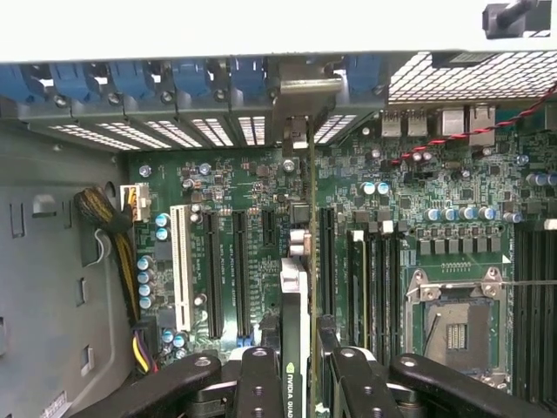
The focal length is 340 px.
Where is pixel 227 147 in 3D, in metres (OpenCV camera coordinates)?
(-0.034, -0.045, 0.233)

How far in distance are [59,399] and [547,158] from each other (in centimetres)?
34.2

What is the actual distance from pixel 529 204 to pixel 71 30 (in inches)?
11.39

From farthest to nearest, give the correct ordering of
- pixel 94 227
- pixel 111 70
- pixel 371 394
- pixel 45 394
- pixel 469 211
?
pixel 469 211
pixel 94 227
pixel 45 394
pixel 111 70
pixel 371 394

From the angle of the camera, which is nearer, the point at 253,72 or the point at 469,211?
the point at 253,72

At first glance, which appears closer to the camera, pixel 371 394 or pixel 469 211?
pixel 371 394

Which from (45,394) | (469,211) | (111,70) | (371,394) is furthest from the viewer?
(469,211)

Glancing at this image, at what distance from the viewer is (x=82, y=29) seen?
0.089m

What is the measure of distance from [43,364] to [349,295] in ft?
0.608

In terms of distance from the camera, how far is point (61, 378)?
165 millimetres

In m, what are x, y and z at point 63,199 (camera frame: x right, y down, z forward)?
(-0.108, -0.007, 0.172)

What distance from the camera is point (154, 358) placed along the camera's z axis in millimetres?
234

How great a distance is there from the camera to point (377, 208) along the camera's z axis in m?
0.247

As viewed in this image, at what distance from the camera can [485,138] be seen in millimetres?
216

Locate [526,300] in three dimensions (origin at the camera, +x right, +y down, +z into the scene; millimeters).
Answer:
(186, 65, 253)

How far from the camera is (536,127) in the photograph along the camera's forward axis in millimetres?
234

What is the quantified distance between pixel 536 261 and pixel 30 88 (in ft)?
1.042

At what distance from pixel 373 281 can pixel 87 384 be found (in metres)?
0.190

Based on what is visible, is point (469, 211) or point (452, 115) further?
point (469, 211)

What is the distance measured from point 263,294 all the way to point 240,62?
0.171m

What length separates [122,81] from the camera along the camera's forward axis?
11.8cm

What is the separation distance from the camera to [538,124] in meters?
0.231

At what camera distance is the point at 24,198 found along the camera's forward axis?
0.471ft
